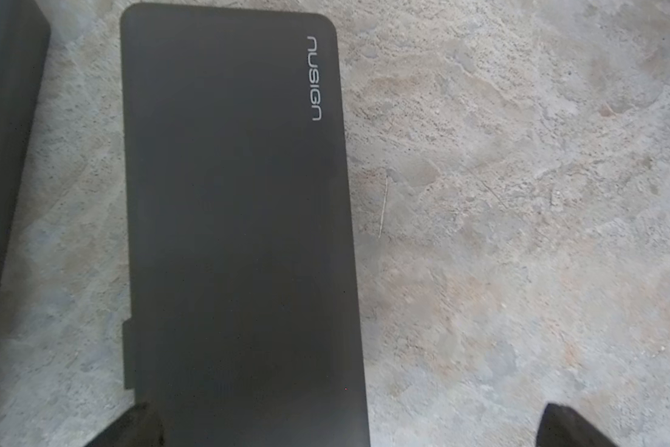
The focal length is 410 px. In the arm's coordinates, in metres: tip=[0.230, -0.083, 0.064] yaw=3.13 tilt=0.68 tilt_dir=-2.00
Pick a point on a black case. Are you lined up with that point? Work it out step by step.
Black case: at (242, 331)
Spot straight below the gripper: (322, 374)
Error right in the image ≈ -0.024 m
Error up in the image ≈ 0.013 m
Image right, in the arm's axes = (cos(yaw), sin(yaw)) = (cos(3.13), sin(3.13)) = (-1.000, 0.012)
Image up, in the arm's axes = (-sin(yaw), cos(yaw)) = (-0.012, -1.000)
Move = error right × image right + error up × image up = -0.024 × (-1.000, 0.012) + 0.013 × (-0.012, -1.000) = (0.024, -0.013) m
Target = tip + move = (0.230, -0.083) + (0.024, -0.013) = (0.254, -0.096) m
Length of the move = √(0.024² + (-0.013)²) = 0.027 m
Lined up (within 0.02 m)? 0.027 ≥ 0.02, so no
